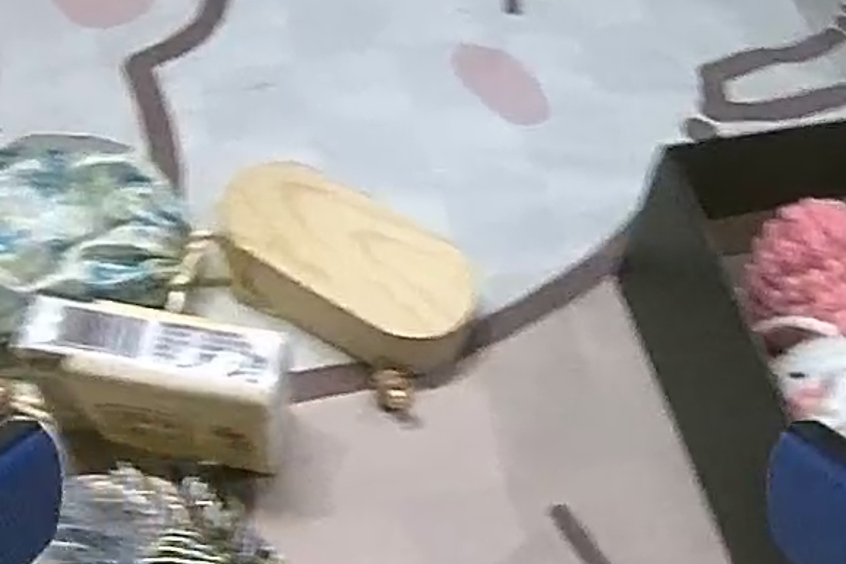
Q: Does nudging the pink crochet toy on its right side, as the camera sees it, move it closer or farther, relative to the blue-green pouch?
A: closer
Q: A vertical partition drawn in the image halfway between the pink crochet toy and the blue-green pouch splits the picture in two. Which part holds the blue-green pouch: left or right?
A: left
